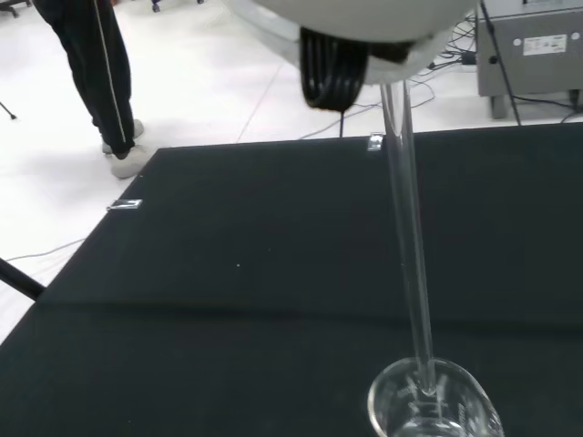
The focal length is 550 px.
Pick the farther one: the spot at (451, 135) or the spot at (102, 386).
The spot at (451, 135) sits farther back.

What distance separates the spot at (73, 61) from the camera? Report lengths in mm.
I'd say 2094 mm.

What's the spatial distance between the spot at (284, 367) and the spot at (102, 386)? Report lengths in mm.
Around 169 mm, point to point.

